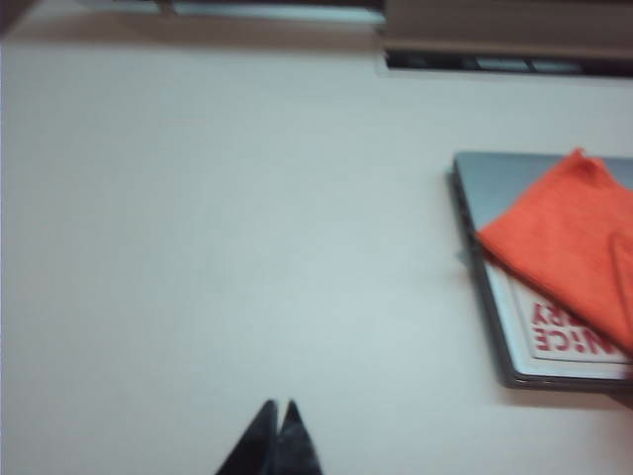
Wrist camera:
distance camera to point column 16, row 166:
0.433 m
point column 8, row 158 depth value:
0.441 m
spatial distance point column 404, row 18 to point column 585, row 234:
0.419 m
